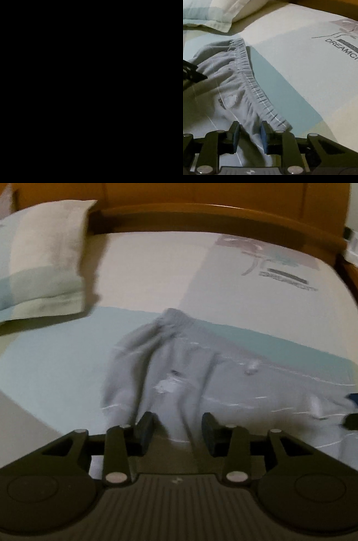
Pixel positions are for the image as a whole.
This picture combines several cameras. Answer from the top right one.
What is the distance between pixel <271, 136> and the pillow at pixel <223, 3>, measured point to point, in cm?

~45.1 cm

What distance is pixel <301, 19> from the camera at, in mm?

The depth is 424 mm.

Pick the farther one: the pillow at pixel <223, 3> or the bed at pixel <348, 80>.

The pillow is further.

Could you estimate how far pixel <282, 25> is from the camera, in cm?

40.2 cm or so.

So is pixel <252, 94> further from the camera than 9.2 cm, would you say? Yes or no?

yes

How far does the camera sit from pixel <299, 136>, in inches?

6.1 in or so.

